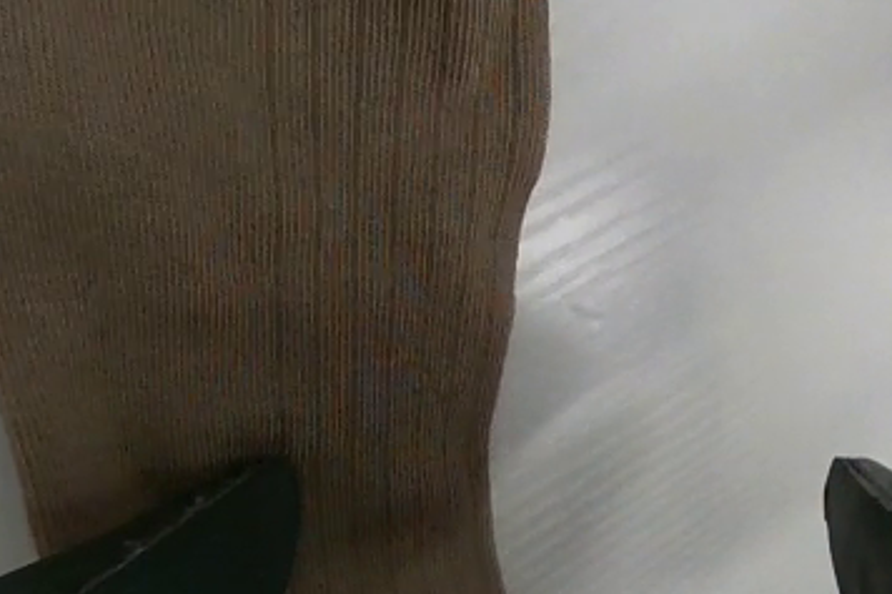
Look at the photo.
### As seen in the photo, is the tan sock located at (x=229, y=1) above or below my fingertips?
above

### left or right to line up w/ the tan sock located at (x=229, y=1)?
left

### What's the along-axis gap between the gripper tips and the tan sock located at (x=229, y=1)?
1.3 inches

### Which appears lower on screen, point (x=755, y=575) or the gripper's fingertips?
point (x=755, y=575)

